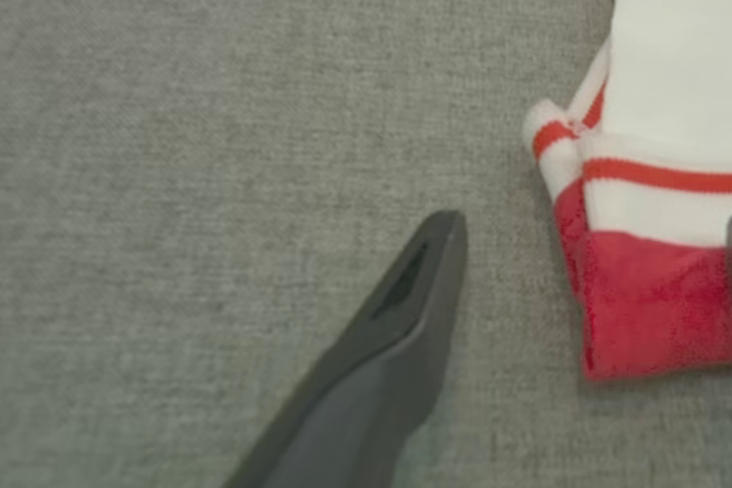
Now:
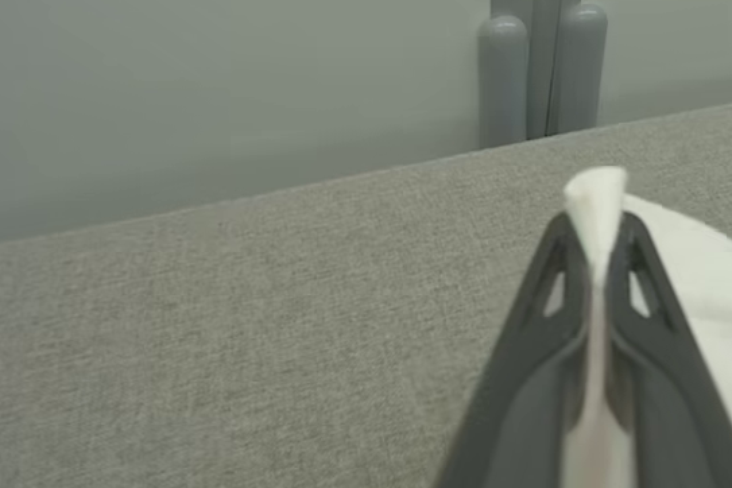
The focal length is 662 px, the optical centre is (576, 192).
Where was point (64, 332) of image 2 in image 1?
out of view
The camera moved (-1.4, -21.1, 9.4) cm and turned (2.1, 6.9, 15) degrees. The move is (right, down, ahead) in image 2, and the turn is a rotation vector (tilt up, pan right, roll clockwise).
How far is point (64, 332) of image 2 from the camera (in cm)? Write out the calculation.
Same point in image 1: out of view, so can't triangulate
Estimated depth ~ 18.0 cm
